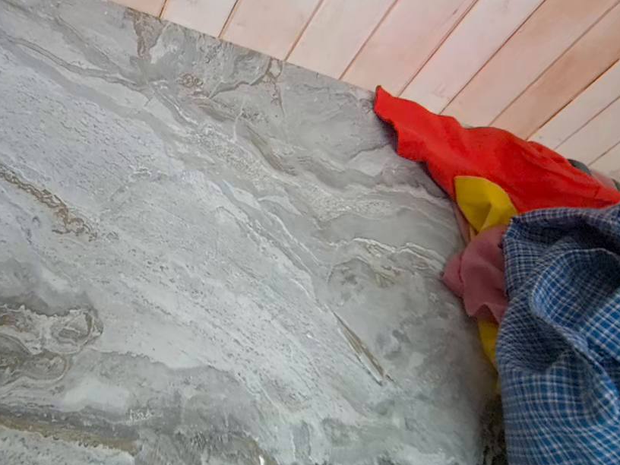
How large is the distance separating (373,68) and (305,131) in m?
0.157

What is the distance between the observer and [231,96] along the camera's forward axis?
43.2cm

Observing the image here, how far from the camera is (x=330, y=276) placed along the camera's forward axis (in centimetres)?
38.8

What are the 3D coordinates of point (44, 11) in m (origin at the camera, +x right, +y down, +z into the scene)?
(-0.206, -0.163, 0.357)

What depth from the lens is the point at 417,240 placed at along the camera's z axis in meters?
0.473

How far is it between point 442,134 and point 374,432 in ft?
1.065

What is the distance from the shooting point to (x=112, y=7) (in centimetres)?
40.6

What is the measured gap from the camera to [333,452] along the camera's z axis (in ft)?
1.031

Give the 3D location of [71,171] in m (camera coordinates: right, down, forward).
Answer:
(-0.153, -0.036, 0.301)

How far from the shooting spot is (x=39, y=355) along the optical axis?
0.776 feet

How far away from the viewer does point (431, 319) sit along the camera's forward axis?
0.428 meters

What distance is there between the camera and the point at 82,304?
0.864 ft

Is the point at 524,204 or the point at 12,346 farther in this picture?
the point at 524,204

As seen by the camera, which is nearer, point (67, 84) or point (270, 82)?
point (67, 84)

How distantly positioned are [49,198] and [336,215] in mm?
227

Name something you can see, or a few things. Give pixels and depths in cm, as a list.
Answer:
- yellow cloth (482, 206): 49.8 cm

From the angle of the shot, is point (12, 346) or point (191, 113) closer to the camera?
point (12, 346)

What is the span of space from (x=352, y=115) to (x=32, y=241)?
343 mm
